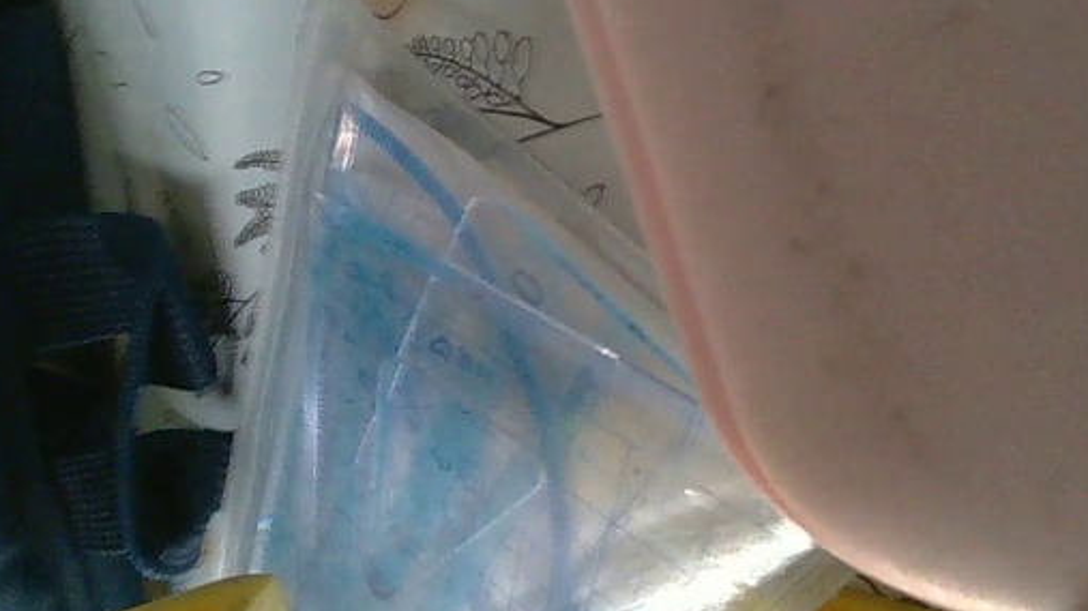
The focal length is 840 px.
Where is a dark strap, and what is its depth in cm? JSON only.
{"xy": [116, 329], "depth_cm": 12.8}
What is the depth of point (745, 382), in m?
0.049
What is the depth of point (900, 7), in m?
0.037
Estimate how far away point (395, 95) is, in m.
0.104
